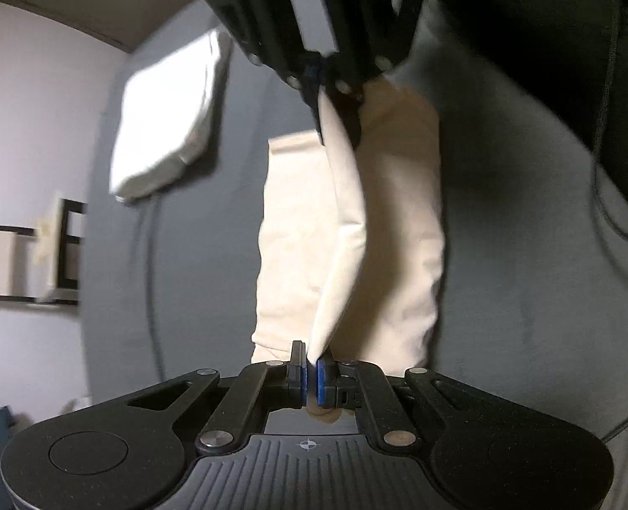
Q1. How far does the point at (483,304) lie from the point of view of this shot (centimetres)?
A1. About 20.0 centimetres.

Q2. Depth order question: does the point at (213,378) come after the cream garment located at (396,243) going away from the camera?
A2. No.

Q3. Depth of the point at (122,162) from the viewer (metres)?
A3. About 0.382 metres.

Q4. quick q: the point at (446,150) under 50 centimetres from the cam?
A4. Yes.

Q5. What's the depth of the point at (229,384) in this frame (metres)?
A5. About 0.090 metres.

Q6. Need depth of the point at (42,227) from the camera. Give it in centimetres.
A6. About 104.6 centimetres.

